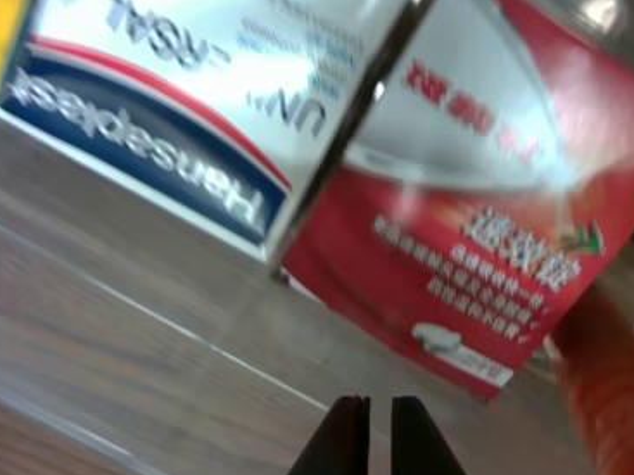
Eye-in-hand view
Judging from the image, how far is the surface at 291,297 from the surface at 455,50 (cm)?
Looks like 10.2 centimetres.
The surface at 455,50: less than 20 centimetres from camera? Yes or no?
yes
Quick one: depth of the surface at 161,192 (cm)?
It's roughly 14.5 centimetres from the lens.
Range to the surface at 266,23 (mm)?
About 127 millimetres.
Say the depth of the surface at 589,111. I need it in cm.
I'd estimate 12.2 centimetres.
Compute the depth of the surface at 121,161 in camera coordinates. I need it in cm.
14.3 centimetres, roughly.
